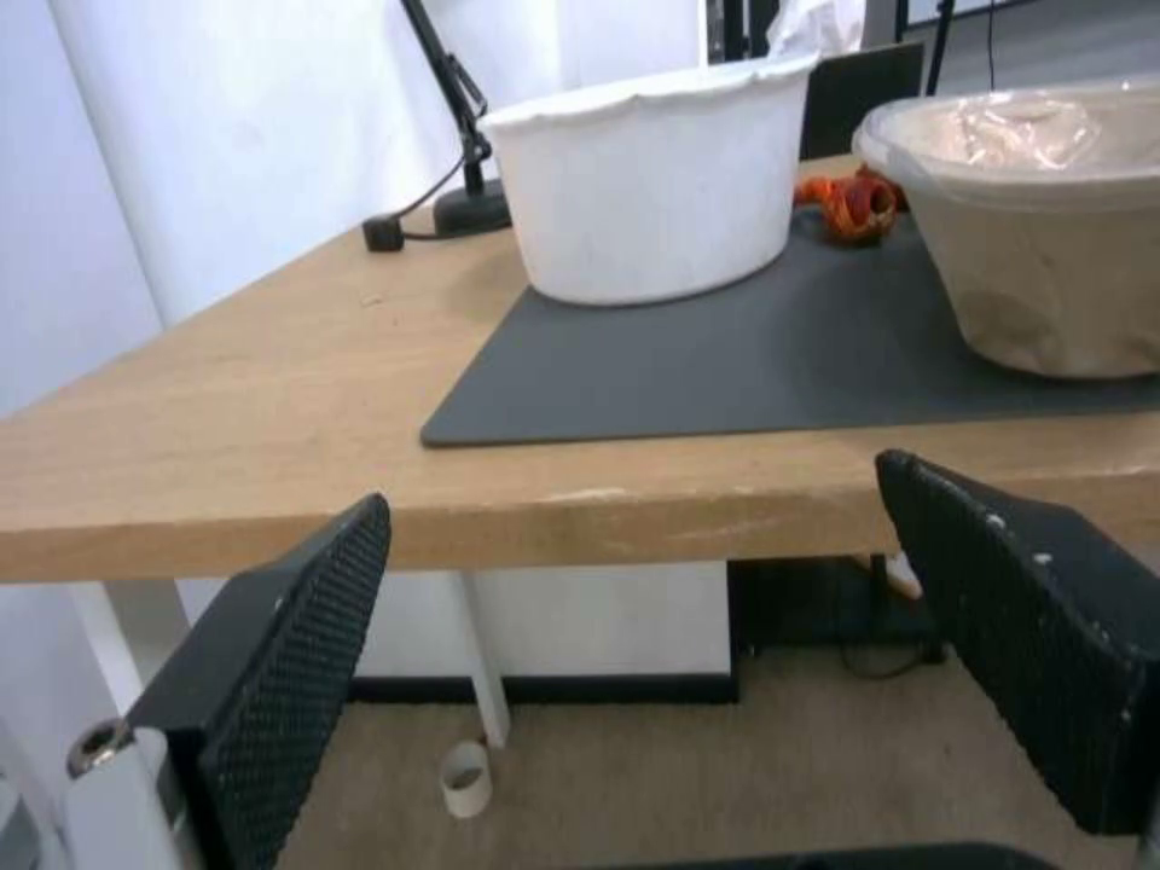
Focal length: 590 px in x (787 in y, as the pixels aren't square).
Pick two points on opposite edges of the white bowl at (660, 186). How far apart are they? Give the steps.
Real size ≈ 17.6 cm
Edge pixels: (511, 212), (796, 164)
Size in the image = √((796 - 511)² + (212 - 164)²) = 289 px
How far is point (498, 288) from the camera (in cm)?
43.8
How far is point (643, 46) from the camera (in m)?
0.699
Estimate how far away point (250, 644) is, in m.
0.078
